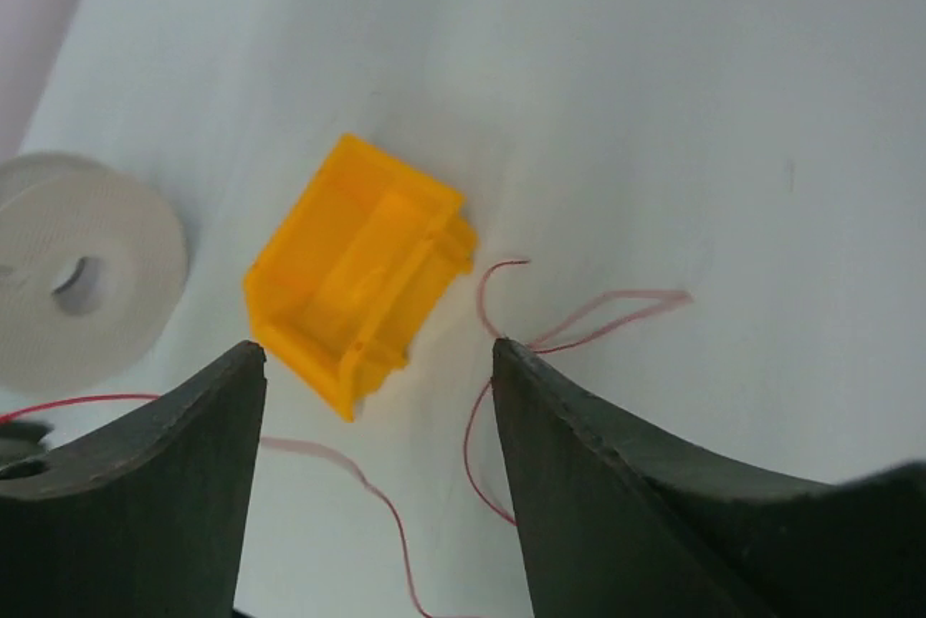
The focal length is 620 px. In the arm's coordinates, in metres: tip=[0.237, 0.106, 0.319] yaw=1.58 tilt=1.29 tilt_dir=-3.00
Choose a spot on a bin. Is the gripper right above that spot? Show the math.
Bin: at (363, 267)
Spot straight below the gripper: (581, 454)
Gap right in the picture ≈ -0.159 m
Gap up in the picture ≈ 0.158 m
Picture right, in the arm's axes = (cos(yaw), sin(yaw)) = (cos(1.58), sin(1.58)) = (-0.009, 1.000)
Picture up, in the arm's axes = (-sin(yaw), cos(yaw)) = (-1.000, -0.009)
Move = gap right × picture right + gap up × picture up = -0.159 × (-0.009, 1.000) + 0.158 × (-1.000, -0.009) = (-0.157, -0.160) m
Goal = tip + move = (0.237, 0.106) + (-0.157, -0.160) = (0.080, -0.054) m
Distance to move = √((-0.157)² + (-0.160)²) = 0.224 m
Lined up (within 0.02 m)? 0.224 ≥ 0.02, so no
